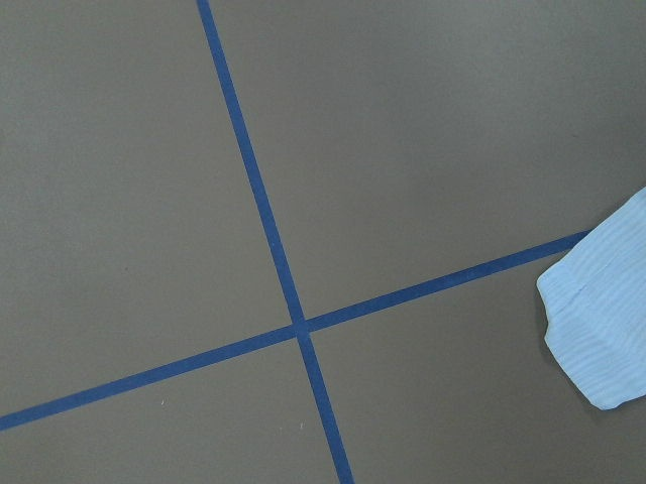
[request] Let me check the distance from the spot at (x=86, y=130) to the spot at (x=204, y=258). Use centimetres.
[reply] Roughly 14.5 centimetres
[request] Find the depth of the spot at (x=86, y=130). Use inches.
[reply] Roughly 15.0 inches
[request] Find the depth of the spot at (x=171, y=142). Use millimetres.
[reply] Roughly 377 millimetres
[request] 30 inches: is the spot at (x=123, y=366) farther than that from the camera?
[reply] No
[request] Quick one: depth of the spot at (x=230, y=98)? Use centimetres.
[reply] Roughly 38.3 centimetres
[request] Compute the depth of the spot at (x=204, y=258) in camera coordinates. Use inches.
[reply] Roughly 14.2 inches
